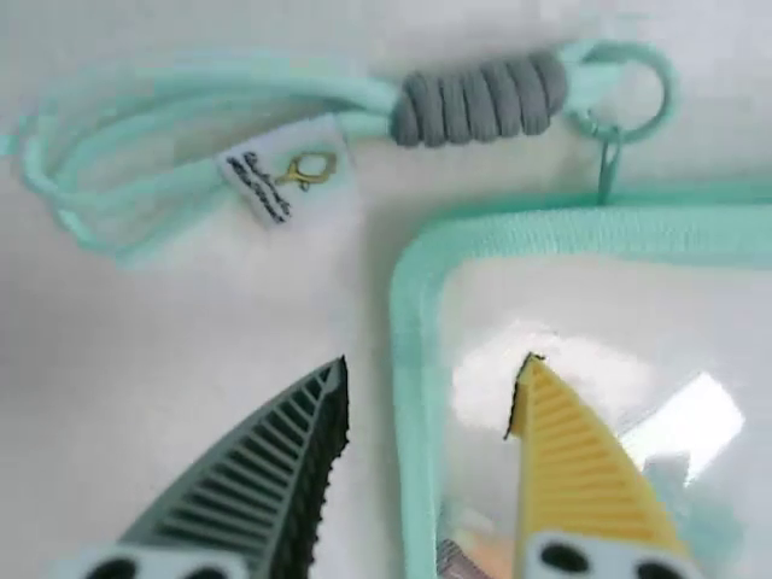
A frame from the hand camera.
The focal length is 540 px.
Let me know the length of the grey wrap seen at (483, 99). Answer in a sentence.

End to end, the grey wrap seen at (483, 99) spans about 43 mm.

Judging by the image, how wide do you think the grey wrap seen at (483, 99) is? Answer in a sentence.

A grasp on the grey wrap seen at (483, 99) requires a jaw opening of about 19 mm.

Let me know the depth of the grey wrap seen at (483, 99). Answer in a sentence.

The estimated depth of the grey wrap seen at (483, 99) from the camera is 136 mm.

